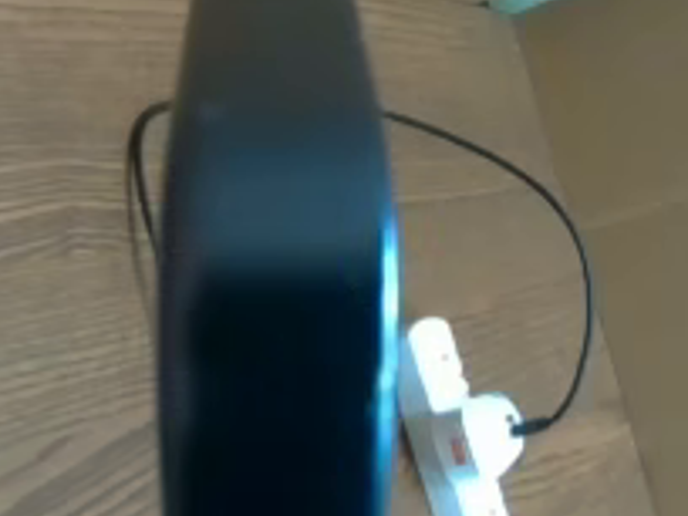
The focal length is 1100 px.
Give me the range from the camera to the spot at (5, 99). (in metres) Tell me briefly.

Roughly 0.501 m.

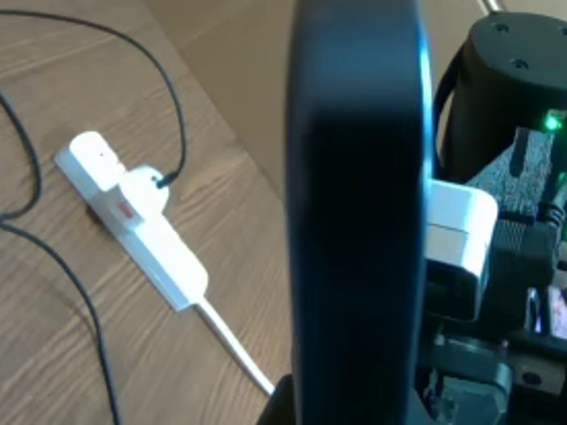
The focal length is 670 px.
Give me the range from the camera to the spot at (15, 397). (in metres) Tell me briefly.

Roughly 0.519 m.

